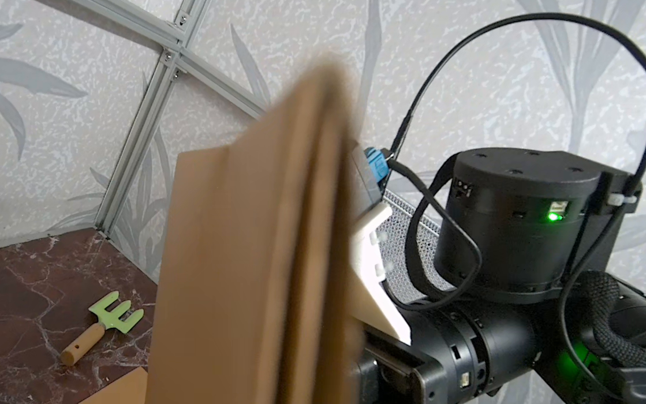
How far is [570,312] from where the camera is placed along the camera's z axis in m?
0.23

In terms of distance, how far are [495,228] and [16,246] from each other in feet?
2.20

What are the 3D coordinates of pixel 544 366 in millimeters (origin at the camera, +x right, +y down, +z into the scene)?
(120, 88, 245)

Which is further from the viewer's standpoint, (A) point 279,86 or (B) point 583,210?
(A) point 279,86

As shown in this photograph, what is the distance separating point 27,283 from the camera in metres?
0.50

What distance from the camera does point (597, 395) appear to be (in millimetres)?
230

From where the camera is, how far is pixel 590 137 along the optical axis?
65.7 centimetres

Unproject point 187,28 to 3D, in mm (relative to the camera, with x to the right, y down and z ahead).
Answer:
(-254, -298, 720)

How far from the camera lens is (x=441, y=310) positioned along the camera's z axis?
22.1cm

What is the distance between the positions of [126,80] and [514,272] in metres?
0.69

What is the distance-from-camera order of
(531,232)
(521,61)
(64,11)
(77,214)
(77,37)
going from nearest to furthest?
(531,232) < (64,11) < (77,37) < (521,61) < (77,214)

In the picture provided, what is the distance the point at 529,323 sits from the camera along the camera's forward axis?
0.24m

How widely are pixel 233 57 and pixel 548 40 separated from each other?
0.47 meters

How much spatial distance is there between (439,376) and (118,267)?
2.214 feet

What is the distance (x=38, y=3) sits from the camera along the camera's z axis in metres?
0.46

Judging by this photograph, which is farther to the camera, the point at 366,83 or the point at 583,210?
the point at 366,83

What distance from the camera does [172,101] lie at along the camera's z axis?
2.480ft

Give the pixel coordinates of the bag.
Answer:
[247,333]
